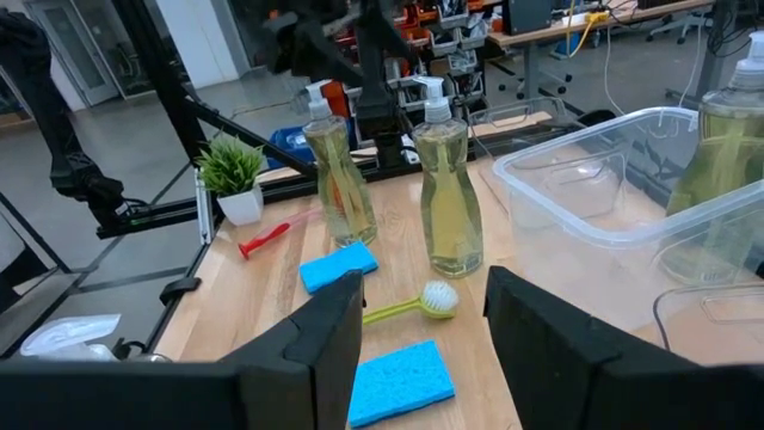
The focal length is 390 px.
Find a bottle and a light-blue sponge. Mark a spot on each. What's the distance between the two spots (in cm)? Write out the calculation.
Bottle: pixel (451, 222), depth ≈ 46.9 cm
Light-blue sponge: pixel (401, 380), depth ≈ 37.7 cm
Offset in the image plane ≈ 16.7 cm
Depth offset = 46.9 − 37.7 = 9.2 cm
Distance = √(offset in the image plane² + depth offset²) = √(16.7² + 9.2²) = 19.1 cm
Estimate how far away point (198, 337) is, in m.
0.51
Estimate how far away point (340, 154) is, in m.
0.54
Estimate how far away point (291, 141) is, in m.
2.54
